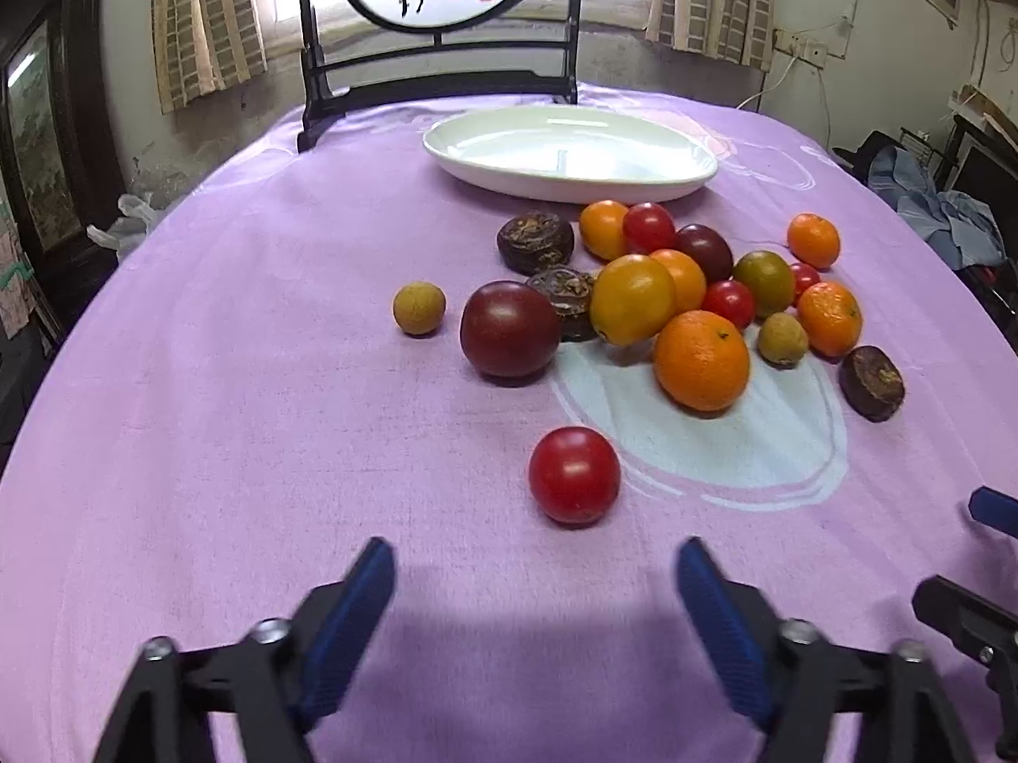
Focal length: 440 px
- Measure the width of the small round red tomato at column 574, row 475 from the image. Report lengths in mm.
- Approximately 30 mm.
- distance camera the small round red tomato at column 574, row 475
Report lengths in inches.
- Depth: 5.3 in.
